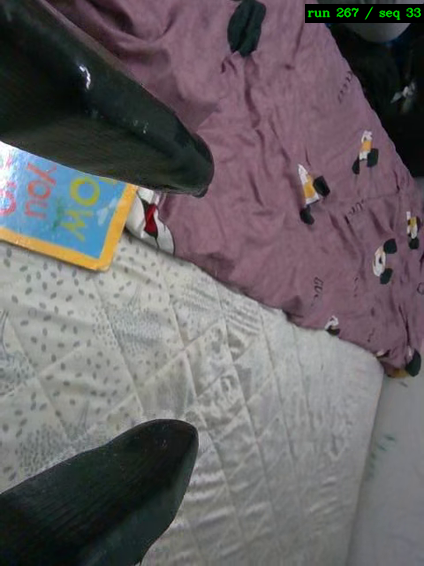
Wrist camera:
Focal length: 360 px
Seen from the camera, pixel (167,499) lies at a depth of 73 millimeters.
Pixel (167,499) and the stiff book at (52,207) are 353 millimeters apart.
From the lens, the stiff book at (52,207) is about 366 millimeters away.
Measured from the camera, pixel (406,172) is 1109 millimeters away.
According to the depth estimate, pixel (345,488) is 1068 millimeters from the camera.
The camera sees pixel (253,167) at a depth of 573 millimeters.
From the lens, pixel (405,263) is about 1119 millimeters away.
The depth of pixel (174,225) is 456 millimeters.
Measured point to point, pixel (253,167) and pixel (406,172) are 775 millimeters apart.
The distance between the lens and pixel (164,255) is 495 millimeters.
